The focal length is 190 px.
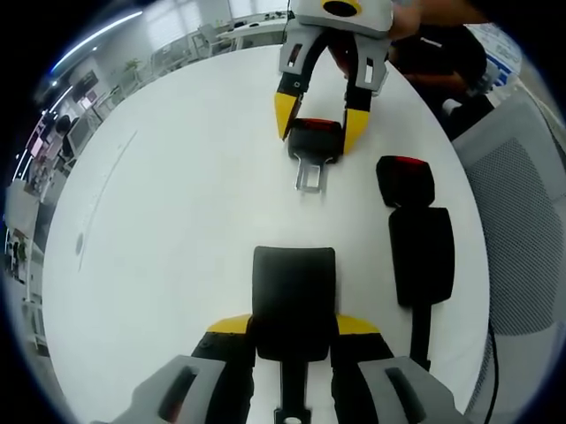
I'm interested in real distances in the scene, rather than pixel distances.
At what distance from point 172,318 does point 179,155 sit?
17.8 centimetres

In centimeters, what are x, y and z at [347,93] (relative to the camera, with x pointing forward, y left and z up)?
(13.4, -5.3, 12.0)

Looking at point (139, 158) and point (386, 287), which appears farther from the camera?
point (139, 158)

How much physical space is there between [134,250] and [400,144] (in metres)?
0.313

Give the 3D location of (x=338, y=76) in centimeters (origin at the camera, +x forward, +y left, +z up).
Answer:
(24.4, -8.6, 25.9)

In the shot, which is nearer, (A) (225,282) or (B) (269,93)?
(A) (225,282)

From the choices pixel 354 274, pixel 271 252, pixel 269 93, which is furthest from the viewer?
pixel 269 93

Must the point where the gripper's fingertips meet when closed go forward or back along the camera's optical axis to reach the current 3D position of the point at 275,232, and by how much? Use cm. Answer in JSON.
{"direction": "forward", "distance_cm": 2.8}

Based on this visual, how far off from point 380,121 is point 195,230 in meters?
0.244

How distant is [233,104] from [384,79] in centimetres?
19.6

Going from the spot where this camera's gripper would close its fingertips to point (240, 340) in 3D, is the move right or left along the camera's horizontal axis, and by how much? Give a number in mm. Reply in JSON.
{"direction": "left", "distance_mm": 27}

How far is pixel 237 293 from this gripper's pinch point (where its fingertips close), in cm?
4.4

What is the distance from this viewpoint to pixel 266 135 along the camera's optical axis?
185 millimetres

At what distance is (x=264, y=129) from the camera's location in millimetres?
189

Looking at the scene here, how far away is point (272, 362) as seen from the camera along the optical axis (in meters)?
0.110

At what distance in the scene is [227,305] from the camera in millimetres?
126

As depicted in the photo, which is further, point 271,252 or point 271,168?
point 271,168

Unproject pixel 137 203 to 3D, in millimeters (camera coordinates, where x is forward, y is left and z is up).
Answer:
(164, 176, 24)

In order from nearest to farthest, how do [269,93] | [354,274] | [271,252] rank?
1. [271,252]
2. [354,274]
3. [269,93]

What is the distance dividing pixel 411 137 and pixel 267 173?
0.187 metres

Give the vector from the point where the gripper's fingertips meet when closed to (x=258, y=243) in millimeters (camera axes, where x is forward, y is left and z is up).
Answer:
(25, 27, 44)

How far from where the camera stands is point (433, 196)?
0.418ft

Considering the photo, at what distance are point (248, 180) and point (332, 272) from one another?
0.110 metres

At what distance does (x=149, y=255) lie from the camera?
14.1 cm

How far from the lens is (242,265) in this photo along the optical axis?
13.6 centimetres

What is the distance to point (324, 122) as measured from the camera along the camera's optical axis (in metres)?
0.161

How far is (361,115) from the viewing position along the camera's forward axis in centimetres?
14.0
